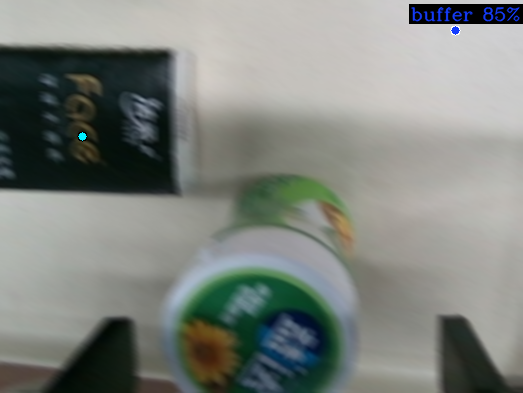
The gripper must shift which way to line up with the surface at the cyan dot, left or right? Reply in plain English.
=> Relative to the gripper, the surface at the cyan dot is on the left.
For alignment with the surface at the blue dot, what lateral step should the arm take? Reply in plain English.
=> Measured sideways from the fingers, the position of the surface at the blue dot is 5.9 centimetres right.
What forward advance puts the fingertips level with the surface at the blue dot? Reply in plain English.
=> Moving straight along its axis, the tool tip reaches the level of the surface at the blue dot after 6.0 centimetres.
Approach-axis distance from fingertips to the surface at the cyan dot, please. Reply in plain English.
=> For the fingertips to be even with the surface at the cyan dot, the arm must advance 4.2 centimetres.
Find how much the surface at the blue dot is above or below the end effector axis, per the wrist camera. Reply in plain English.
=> In the tool frame, the up-or-down offset from the tool line to the surface at the blue dot is 8.9 centimetres up.
